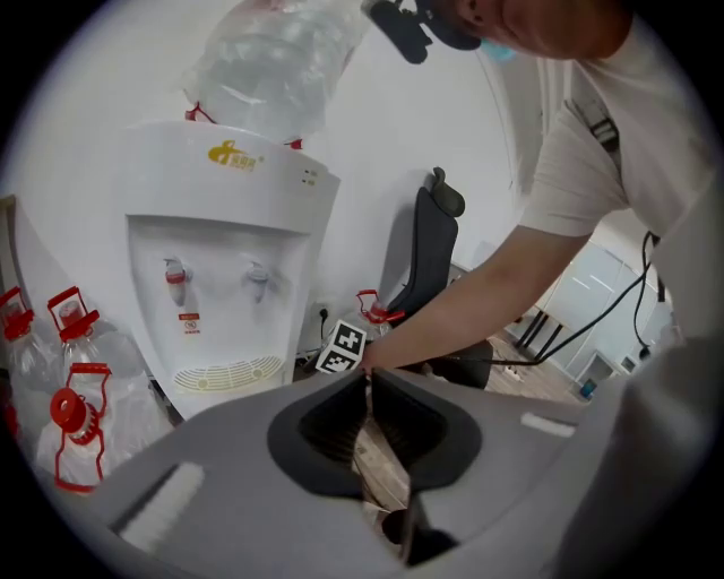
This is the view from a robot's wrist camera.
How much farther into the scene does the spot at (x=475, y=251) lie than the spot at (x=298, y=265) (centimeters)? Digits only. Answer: 100.5
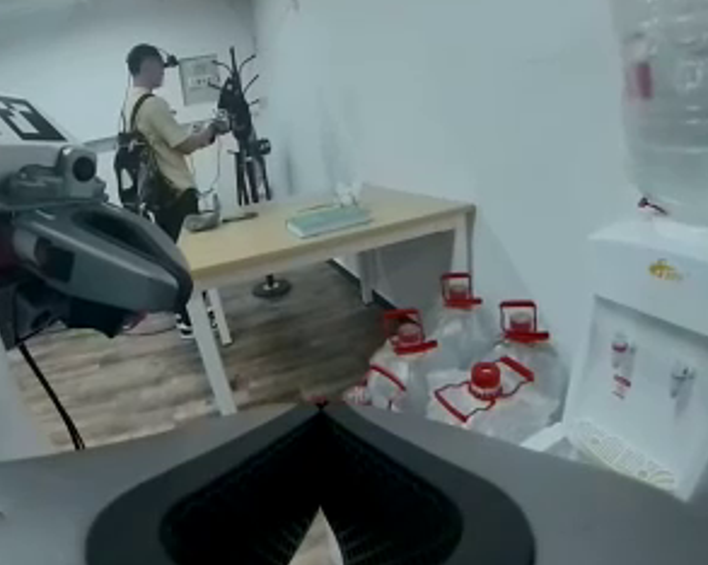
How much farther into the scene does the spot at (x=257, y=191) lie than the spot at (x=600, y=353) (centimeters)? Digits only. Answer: 181.3
